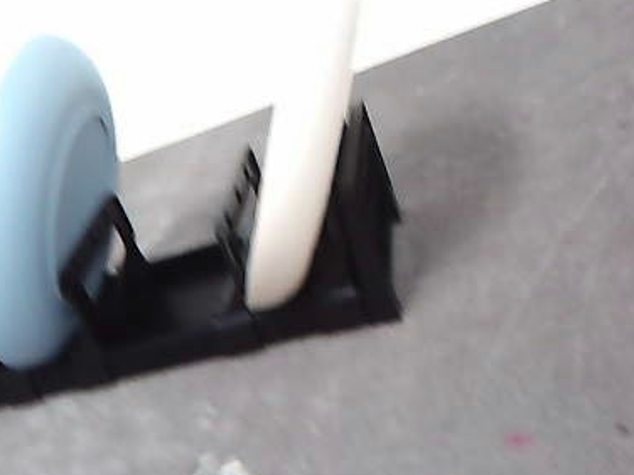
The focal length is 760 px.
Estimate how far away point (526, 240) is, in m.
0.406
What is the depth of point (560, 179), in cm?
43.9
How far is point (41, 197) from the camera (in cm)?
37.4
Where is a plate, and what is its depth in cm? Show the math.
Pixel: (48, 169)
Edges: (2, 363), (77, 50)
Apparent size = √((77 − 2)² + (363 − 50)²) = 322 px
Real size ≈ 17.5 cm
Depth = focal length × real size ÷ apparent size = 760 × 17.5 ÷ 322 = 41.3 cm
